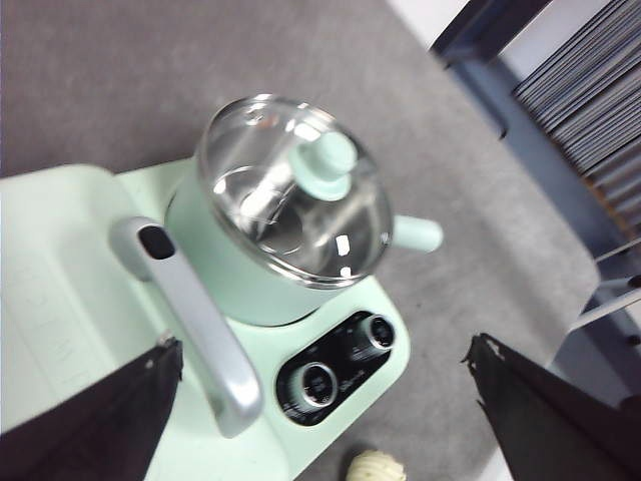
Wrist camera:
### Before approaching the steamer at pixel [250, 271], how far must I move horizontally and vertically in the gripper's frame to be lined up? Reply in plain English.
Go 5.1 centimeters to the left and 5.0 centimeters down.

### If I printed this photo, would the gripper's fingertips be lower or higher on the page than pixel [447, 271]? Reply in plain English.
The gripper's fingertips are lower in the photo.

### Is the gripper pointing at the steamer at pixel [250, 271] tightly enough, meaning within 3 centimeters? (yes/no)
No

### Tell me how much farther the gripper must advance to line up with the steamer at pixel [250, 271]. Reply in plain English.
Roughly 16.2 centimeters.

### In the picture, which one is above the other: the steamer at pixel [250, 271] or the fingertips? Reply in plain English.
In the picture, the steamer at pixel [250, 271] is above the fingertips.

